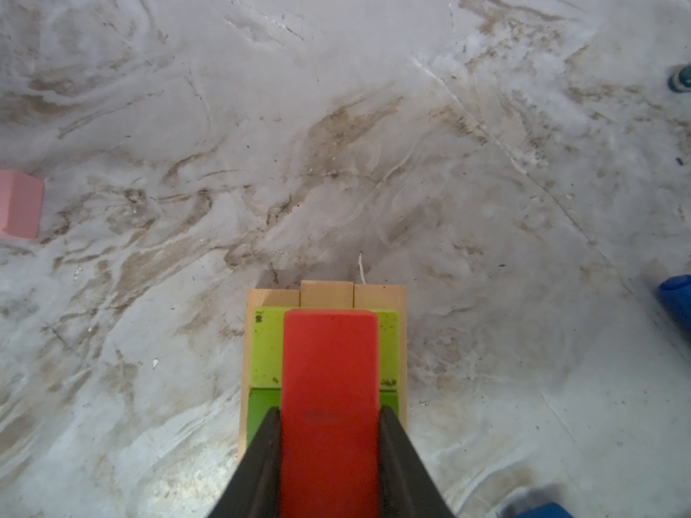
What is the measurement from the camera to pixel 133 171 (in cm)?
14.8

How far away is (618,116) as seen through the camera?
0.173 meters

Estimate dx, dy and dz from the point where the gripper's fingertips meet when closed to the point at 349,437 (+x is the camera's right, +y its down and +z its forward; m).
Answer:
(0.007, -0.001, -0.009)

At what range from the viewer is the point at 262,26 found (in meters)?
0.163

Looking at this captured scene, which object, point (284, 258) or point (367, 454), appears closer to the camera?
point (367, 454)

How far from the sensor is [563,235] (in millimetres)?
163

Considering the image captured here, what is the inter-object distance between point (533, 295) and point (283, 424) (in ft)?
0.458

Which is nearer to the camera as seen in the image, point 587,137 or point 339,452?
point 339,452

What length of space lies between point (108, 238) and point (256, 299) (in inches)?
3.40

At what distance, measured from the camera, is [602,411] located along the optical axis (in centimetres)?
15.4

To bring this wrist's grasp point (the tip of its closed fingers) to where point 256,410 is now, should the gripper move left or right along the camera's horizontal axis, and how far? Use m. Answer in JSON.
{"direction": "left", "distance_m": 0.029}

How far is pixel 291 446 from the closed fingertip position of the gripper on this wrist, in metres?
0.015

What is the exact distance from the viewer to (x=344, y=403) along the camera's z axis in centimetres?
8.6

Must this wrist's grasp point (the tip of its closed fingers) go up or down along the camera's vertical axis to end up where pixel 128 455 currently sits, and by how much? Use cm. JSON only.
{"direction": "down", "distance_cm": 3.8}

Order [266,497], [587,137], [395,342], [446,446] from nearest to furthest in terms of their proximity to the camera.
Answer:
1. [266,497]
2. [395,342]
3. [446,446]
4. [587,137]

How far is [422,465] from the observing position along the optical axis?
0.232 feet

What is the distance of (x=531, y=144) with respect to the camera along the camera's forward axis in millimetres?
167

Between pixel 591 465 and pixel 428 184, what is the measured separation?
152mm

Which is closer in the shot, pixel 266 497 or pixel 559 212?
pixel 266 497

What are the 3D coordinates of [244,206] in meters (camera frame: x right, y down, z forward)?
(-0.054, -0.026, 0.151)

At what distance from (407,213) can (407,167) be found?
0.024 m

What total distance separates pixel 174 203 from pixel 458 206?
0.493ft

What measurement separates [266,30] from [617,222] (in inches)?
8.57

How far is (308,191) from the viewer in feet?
0.507

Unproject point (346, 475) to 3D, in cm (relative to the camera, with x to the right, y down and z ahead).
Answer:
(0.0, 5.8, 8.4)

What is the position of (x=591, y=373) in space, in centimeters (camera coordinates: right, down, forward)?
(12.4, 5.4, 15.6)

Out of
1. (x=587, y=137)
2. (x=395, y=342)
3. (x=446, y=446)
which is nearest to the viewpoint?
(x=395, y=342)
